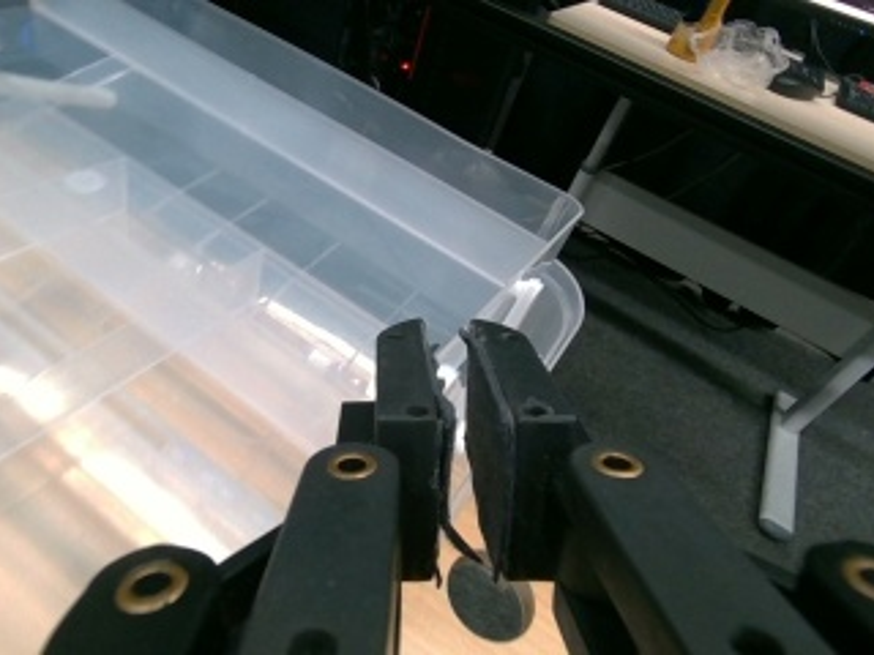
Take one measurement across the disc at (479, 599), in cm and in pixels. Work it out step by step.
Real span ≈ 4.8 cm
Endpoints: (446, 584), (530, 623)
Span in the image = √((530 - 446)² + (623 - 584)²) = 93 px
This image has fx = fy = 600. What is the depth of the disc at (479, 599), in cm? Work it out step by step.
Distance from the camera = focal length · real span / span in the image = 600 · 4.8 / 93 = 31.0 cm
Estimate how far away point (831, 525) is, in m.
1.302
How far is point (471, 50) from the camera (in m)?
1.666
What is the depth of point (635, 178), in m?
1.583
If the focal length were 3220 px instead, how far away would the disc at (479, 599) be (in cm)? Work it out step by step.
Distance from the camera = focal length · real span / span in the image = 3220 · 4.8 / 93 = 166.2 cm
